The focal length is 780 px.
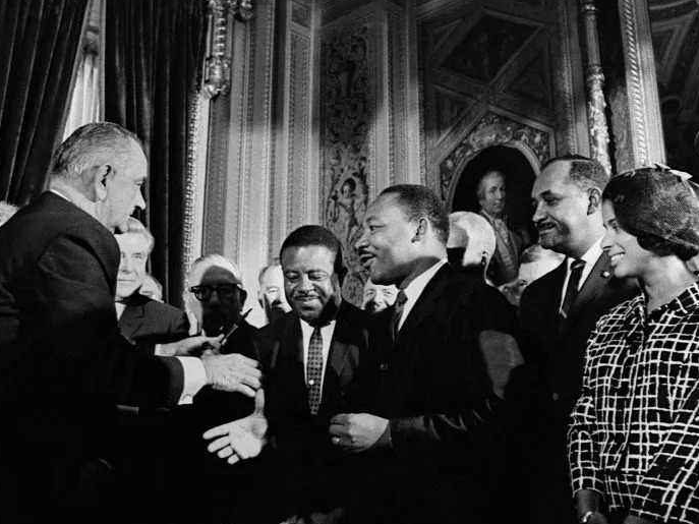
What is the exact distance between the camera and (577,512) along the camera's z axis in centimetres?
207

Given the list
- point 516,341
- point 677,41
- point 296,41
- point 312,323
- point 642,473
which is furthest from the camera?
point 296,41

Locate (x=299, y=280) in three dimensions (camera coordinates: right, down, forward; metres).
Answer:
(-0.19, 0.07, 3.08)

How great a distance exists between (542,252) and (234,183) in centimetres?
364

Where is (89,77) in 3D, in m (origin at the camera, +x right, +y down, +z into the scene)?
(-2.22, -1.57, 6.81)

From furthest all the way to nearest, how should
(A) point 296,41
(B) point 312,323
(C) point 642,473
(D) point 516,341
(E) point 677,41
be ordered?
(A) point 296,41
(E) point 677,41
(B) point 312,323
(D) point 516,341
(C) point 642,473

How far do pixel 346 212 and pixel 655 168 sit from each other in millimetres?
5107

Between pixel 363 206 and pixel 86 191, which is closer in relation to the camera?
pixel 86 191

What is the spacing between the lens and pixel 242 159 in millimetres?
7190

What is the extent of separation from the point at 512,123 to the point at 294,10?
260 cm

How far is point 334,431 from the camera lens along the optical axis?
224 centimetres

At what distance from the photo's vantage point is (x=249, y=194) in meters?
7.13

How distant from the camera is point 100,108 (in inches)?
253

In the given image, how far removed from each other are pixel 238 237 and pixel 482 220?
12.7ft

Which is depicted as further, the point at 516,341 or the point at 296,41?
the point at 296,41

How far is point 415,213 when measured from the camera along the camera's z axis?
270 cm

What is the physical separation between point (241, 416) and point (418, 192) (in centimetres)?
100

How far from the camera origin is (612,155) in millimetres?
5722

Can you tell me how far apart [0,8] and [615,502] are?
18.4 ft

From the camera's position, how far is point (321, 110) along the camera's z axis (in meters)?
7.64

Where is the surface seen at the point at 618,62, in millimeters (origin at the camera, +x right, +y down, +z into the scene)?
(2020, -1501, 5795)

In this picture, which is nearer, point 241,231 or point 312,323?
point 312,323

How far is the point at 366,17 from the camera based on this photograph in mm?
7392
